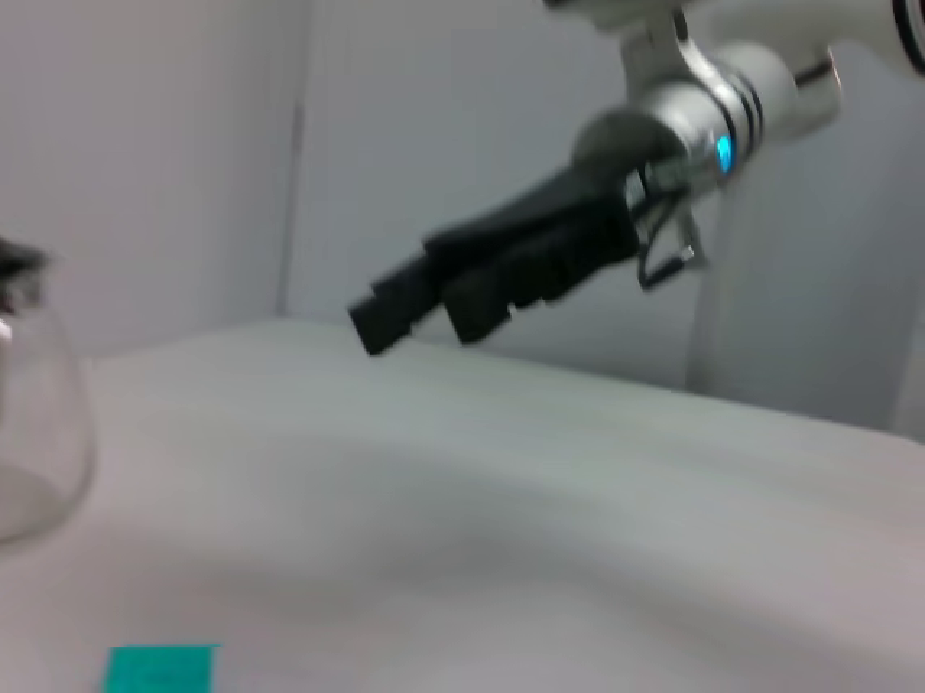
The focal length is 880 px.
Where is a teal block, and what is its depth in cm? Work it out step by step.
Pixel: (159, 670)
Edge pixels: (106, 668), (213, 668)
Size in the image = 213 − 106 = 107 px
Actual size ≈ 3.2 cm
Distance from the camera = focal length × actual size ÷ size in the image = 880 × 3.2 ÷ 107 = 26.3 cm
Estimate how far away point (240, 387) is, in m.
0.623
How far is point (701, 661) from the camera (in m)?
0.337
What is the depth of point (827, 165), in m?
0.782
